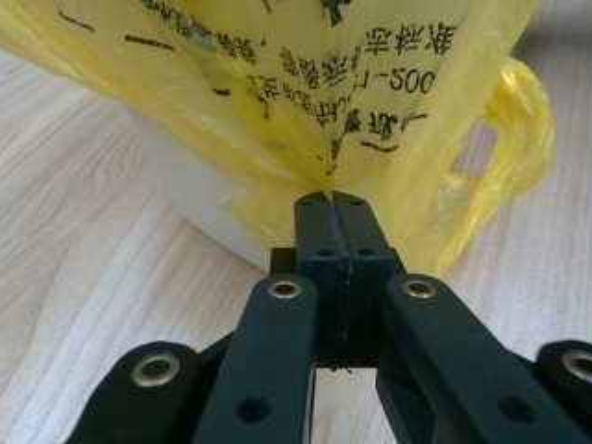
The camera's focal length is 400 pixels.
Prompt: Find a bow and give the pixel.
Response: not in frame

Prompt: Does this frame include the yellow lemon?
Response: no

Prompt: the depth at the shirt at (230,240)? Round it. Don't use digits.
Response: not found

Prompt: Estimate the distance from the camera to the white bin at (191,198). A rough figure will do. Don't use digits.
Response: one hundred sixty-six millimetres

